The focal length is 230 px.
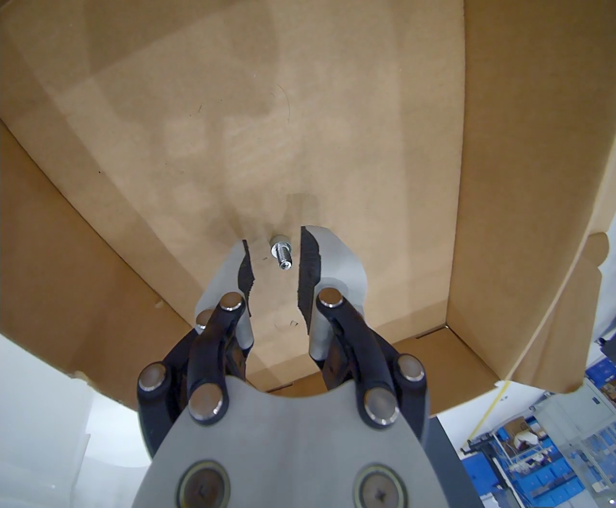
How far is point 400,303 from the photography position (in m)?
0.20

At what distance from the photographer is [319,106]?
4.13 inches

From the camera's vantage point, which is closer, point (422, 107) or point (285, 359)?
point (422, 107)

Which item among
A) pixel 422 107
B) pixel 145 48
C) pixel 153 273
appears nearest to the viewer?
pixel 145 48

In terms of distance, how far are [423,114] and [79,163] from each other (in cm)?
16.5

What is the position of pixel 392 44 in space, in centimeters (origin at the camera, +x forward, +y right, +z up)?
(9.6, 4.2, 8.8)

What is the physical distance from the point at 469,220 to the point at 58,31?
221 millimetres

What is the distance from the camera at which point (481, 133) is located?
0.12 meters

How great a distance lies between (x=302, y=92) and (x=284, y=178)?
0.04m

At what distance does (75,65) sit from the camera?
0.08m

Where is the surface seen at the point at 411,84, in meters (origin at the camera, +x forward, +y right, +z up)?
(0.107, 0.055, 0.077)

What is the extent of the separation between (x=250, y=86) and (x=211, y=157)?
0.115ft

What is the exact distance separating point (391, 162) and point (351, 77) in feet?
0.16

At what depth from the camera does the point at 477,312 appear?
17.6 centimetres

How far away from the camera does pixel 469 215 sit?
14.5 cm

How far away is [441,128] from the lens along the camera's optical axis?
12.1 centimetres

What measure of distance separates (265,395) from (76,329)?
8.7 centimetres

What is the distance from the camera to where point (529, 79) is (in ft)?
0.28

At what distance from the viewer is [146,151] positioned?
102 mm

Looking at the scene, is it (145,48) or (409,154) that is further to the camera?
(409,154)

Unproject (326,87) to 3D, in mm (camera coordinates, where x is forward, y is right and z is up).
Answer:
(101, 13, 70)

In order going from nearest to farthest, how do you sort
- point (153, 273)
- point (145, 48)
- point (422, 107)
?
point (145, 48), point (422, 107), point (153, 273)

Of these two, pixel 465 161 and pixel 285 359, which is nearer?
pixel 465 161
